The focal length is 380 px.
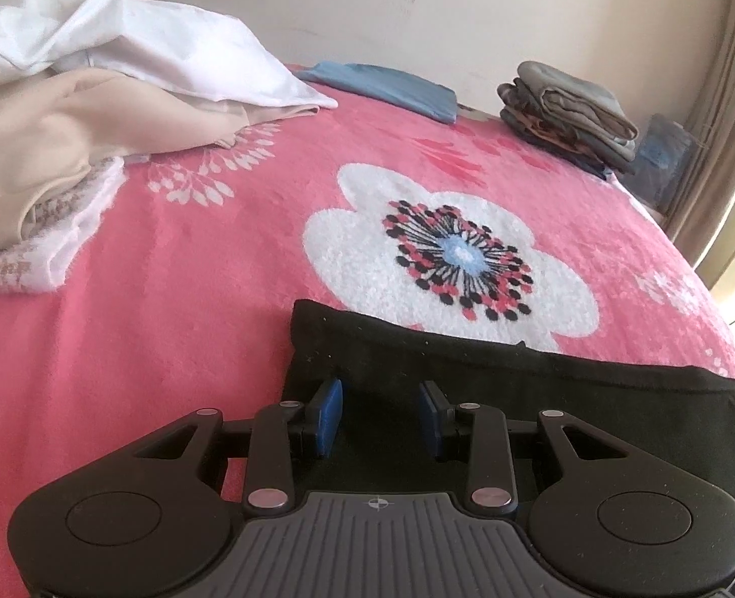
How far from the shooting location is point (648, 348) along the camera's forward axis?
25.8cm

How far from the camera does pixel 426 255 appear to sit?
273 millimetres

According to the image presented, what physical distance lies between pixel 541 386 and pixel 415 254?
0.420 ft

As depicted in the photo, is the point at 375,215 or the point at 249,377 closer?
the point at 249,377

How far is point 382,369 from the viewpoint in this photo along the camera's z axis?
181 millimetres

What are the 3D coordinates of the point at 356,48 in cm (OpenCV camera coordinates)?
(-5.0, -101.8, 128.1)

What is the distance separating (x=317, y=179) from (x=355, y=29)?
1.335 m

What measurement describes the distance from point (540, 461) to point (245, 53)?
16.76 inches

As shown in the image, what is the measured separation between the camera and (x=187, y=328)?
174 millimetres

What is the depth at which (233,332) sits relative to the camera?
180mm

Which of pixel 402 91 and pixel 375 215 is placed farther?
pixel 402 91

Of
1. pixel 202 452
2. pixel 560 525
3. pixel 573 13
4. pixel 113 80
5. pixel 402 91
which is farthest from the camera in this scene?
pixel 573 13

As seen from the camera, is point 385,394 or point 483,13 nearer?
point 385,394

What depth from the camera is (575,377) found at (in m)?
0.214

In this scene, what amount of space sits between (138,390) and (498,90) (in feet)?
2.864

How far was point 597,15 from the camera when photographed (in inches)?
39.10

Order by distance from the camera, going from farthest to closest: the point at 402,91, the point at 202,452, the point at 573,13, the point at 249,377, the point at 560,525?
the point at 573,13 > the point at 402,91 > the point at 249,377 > the point at 202,452 > the point at 560,525

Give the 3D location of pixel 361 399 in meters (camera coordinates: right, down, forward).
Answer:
(-0.003, 0.046, 0.169)

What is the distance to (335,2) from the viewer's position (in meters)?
1.151

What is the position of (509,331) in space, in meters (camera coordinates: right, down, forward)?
(0.094, 0.022, 0.237)

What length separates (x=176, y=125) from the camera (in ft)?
0.882

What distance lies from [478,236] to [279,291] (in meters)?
0.190

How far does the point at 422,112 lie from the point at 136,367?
1.955 feet
